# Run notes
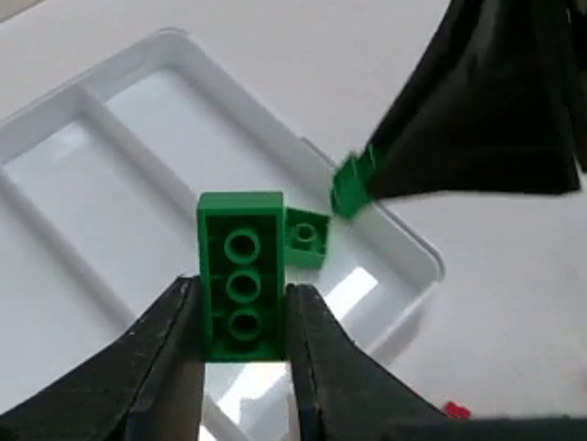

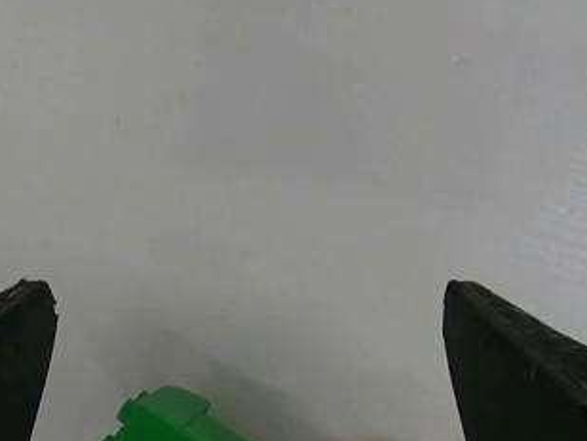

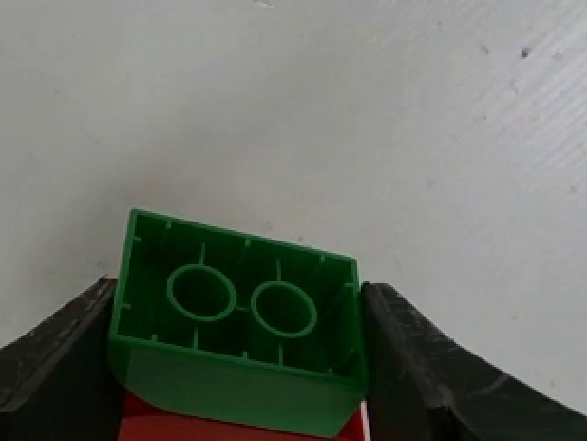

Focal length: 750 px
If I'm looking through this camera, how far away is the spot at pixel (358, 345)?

about 13.2 centimeters

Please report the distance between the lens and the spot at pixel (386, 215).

about 22.0 centimeters

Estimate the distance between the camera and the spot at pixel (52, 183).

about 21.2 centimeters

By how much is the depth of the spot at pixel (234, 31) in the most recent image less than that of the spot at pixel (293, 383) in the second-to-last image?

11.0 centimeters

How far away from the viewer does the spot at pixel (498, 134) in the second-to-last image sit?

about 30.0 centimeters

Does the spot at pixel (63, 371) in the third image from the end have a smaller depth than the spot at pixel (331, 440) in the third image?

no

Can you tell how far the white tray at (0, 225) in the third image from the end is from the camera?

about 46.9 centimeters

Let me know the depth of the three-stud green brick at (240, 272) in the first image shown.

about 13.6 centimeters

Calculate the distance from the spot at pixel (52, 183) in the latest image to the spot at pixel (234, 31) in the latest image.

about 6.8 centimeters

